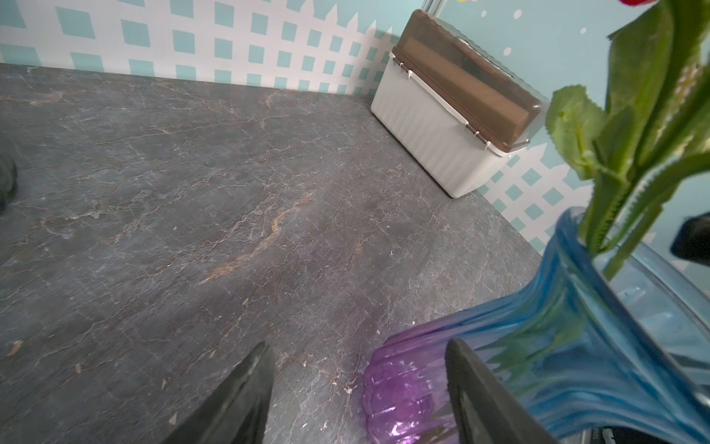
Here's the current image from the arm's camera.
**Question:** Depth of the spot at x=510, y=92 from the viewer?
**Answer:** 43.4 cm

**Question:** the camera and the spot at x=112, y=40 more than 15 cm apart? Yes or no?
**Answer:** Yes

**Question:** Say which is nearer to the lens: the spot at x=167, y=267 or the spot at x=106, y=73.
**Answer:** The spot at x=167, y=267

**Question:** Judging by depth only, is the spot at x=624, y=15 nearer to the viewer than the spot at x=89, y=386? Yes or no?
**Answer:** No

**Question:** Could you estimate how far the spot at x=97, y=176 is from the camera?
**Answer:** 25.4 cm

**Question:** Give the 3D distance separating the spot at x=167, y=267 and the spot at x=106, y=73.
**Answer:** 30.7 cm

